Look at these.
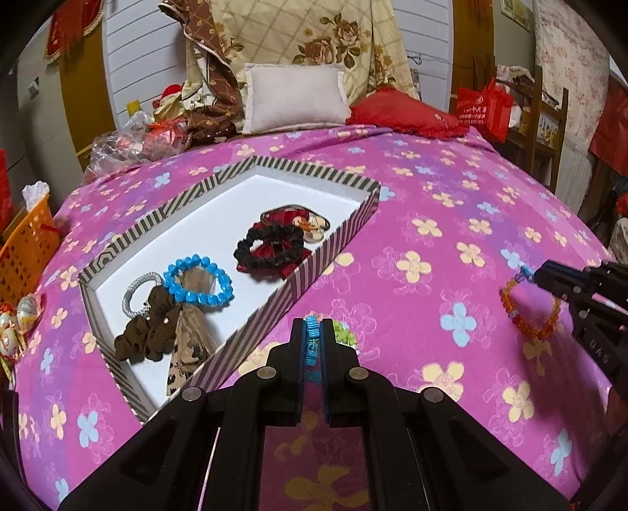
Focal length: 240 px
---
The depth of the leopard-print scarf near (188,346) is 14 centimetres.
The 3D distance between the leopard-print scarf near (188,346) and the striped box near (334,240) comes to 15 centimetres.
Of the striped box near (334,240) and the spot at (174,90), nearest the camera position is the striped box near (334,240).
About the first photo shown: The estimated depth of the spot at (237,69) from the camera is 70 centimetres.
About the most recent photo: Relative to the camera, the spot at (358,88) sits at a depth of 82 centimetres.
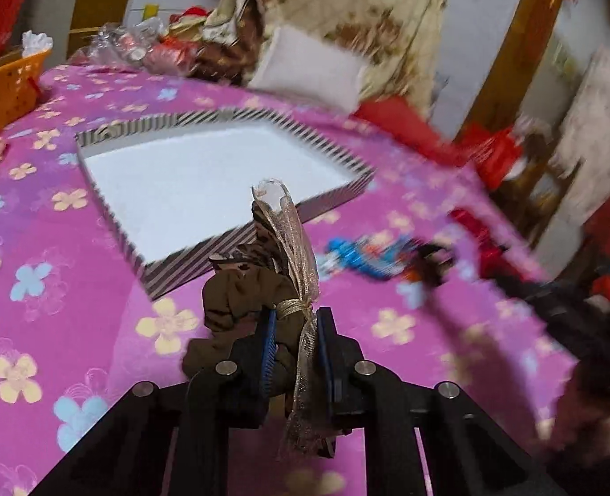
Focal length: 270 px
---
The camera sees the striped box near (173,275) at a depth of 17 centimetres.
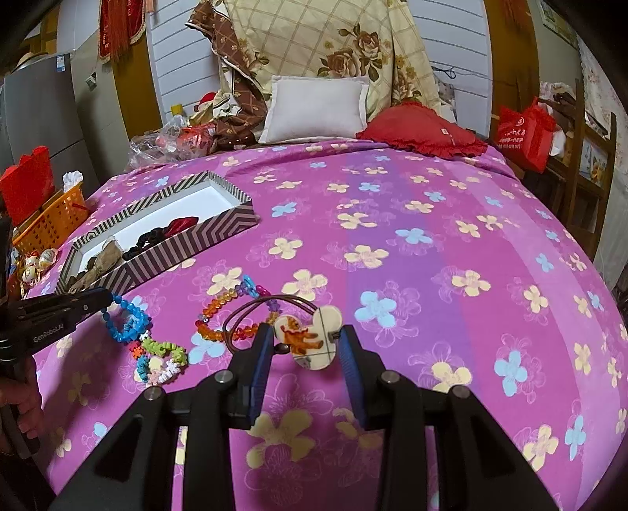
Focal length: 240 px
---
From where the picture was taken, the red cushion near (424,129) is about 53 centimetres away.
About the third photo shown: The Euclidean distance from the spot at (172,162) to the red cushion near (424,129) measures 92 centimetres.
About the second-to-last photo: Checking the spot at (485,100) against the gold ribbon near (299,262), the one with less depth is the gold ribbon near (299,262).
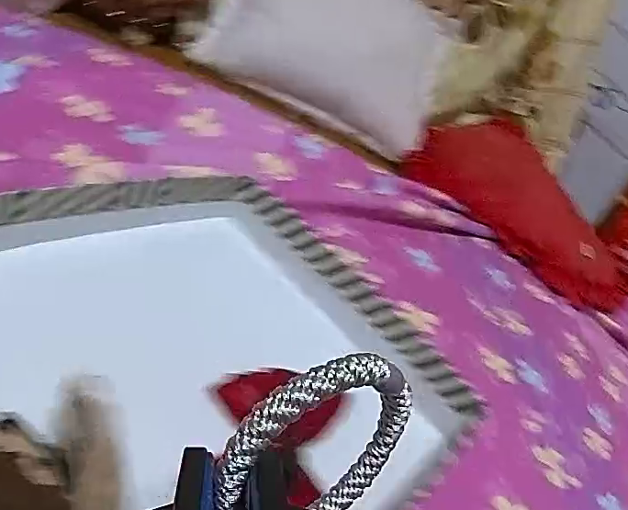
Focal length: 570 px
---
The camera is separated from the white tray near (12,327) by 23 centimetres.
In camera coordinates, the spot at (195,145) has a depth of 49 centimetres.
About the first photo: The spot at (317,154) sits 46 centimetres from the camera.
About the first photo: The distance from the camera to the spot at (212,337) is 18 centimetres.
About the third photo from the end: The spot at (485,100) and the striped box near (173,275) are 164 centimetres apart.
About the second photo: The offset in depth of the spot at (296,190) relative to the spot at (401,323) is 10 centimetres.
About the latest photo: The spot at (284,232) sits 39 centimetres from the camera.
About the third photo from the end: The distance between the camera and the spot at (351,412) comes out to 6 centimetres.
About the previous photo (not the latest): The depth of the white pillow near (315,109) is 77 centimetres.
